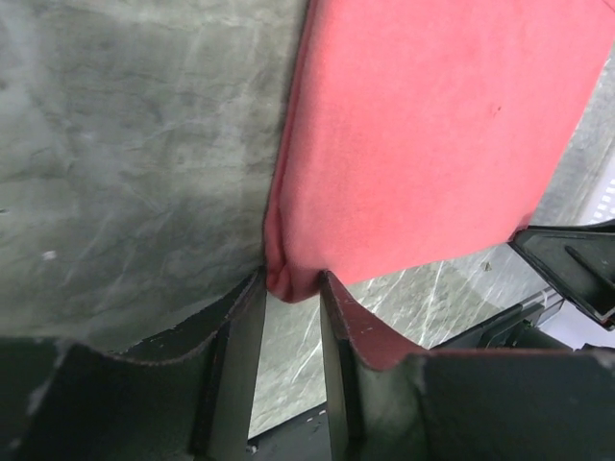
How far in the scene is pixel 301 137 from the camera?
0.414 feet

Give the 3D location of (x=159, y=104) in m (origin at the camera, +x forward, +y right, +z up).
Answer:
(0.100, -0.039, 0.035)

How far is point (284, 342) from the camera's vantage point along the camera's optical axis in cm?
18.1

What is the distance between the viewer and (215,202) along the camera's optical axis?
0.406ft

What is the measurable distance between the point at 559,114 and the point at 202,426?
0.941ft

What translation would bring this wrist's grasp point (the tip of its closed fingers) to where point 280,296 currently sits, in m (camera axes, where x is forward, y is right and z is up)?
(0.003, -0.005, -0.008)

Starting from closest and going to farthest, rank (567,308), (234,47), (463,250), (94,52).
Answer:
(94,52) < (234,47) < (463,250) < (567,308)

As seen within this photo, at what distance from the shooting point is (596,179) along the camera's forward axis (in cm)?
45.9

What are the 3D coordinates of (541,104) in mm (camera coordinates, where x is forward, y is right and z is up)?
(225, 142, 78)

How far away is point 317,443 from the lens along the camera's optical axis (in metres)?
0.242

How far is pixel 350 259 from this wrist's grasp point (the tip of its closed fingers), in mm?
32

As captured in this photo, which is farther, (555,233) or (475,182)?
(555,233)

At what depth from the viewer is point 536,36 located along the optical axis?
0.189 meters

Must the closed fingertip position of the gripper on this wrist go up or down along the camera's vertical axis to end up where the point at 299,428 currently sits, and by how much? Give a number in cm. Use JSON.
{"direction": "down", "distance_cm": 9.9}

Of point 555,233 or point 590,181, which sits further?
point 590,181

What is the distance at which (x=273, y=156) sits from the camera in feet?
0.431

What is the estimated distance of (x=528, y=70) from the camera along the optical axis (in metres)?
0.197

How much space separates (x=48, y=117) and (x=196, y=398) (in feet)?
0.237

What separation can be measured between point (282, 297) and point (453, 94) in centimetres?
11.4

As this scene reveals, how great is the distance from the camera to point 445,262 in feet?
0.870

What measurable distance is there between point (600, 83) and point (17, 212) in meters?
0.420

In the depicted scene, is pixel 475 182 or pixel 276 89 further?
pixel 475 182

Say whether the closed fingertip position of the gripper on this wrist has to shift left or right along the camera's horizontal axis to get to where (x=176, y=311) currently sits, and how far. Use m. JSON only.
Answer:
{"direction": "left", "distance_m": 0.040}

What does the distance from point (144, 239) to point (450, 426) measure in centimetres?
10.4

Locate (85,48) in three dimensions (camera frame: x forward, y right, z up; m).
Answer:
(0.085, -0.050, 0.042)

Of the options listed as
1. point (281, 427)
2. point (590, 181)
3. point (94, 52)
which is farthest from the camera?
point (590, 181)
